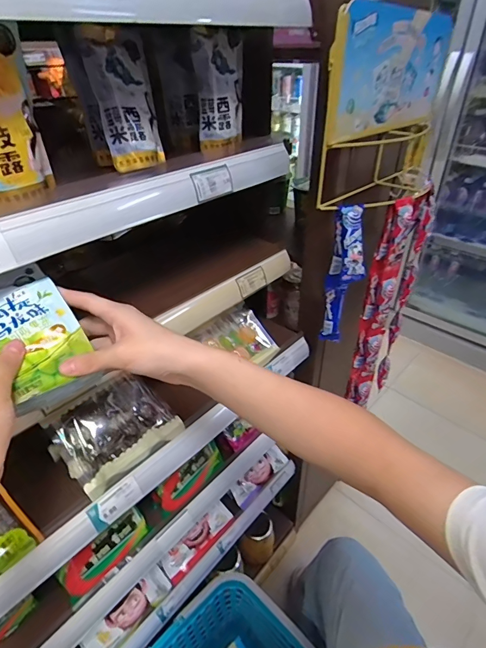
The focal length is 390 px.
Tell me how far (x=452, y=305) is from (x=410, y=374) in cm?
56.4

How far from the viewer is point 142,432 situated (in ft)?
1.764

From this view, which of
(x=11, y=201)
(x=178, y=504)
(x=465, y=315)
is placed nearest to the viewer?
(x=11, y=201)

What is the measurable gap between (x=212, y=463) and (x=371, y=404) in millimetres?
1253

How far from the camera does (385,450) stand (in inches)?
14.87

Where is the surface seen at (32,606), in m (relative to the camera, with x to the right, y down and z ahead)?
(-0.295, 0.396, 0.545)

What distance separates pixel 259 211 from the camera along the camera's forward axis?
0.737 meters

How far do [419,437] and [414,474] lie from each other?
158.1 centimetres

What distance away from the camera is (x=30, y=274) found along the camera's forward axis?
394 mm

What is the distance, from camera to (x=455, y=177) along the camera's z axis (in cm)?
186.1

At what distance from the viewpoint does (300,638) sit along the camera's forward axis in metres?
0.688

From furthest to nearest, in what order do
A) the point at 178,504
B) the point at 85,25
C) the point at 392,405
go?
the point at 392,405 > the point at 178,504 > the point at 85,25

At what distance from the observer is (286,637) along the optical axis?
2.325 feet

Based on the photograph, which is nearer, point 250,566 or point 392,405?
point 250,566

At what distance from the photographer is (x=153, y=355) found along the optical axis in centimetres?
36.0

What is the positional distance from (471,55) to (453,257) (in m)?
0.951

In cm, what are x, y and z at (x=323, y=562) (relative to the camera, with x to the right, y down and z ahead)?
(15.6, 46.6, 75.8)

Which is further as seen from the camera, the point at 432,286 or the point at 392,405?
the point at 432,286

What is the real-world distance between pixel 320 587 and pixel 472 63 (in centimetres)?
156.3

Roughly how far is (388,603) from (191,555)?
39.0 centimetres

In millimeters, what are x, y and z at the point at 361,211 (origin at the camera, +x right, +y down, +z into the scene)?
(169, -161, 554)

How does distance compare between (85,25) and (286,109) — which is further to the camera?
(286,109)

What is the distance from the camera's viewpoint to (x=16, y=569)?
1.418 feet
